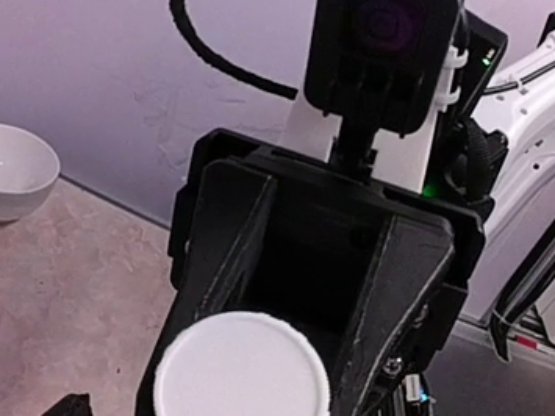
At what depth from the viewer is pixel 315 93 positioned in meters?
0.149

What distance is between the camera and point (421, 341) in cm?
17.8

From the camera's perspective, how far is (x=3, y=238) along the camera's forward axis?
50.9 centimetres

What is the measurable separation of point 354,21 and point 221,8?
1.653ft

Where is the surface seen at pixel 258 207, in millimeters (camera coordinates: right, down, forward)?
(-5, 0, 154)

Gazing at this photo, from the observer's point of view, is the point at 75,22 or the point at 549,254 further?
the point at 549,254

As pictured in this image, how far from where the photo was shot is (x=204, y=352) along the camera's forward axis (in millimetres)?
90

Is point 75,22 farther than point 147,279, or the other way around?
point 75,22

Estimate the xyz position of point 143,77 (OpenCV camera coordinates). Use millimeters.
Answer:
(-165, -156, 647)

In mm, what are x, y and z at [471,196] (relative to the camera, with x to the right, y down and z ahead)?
(98, -5, 267)

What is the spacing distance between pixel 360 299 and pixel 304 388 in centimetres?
5.2

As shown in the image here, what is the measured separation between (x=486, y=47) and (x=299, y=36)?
410 mm

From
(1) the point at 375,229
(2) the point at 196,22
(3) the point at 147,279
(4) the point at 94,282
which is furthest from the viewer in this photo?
(2) the point at 196,22

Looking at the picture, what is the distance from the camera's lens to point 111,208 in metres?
0.628

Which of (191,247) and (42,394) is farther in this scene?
(42,394)

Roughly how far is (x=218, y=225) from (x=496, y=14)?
0.541 m

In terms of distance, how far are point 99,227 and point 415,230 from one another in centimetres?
49.9

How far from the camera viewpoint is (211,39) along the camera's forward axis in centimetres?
61.4

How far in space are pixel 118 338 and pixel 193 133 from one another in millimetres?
290

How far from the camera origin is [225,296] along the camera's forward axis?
0.143 meters

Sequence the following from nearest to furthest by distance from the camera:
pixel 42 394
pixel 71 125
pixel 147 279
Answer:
pixel 42 394, pixel 147 279, pixel 71 125

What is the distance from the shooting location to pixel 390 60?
13.4 cm

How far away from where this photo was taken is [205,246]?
0.142 m
